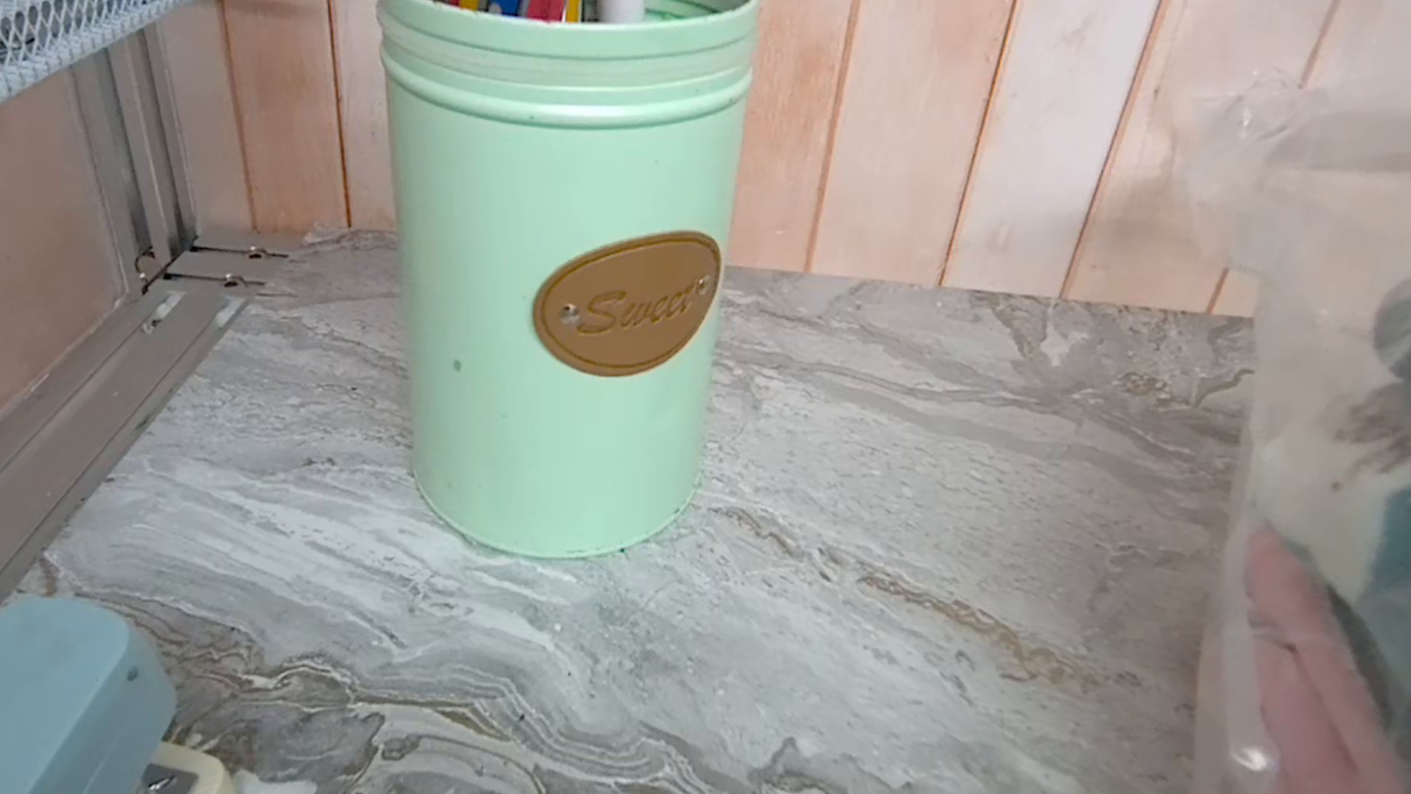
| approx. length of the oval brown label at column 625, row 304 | 5.6 cm |
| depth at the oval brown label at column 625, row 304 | 25.3 cm |
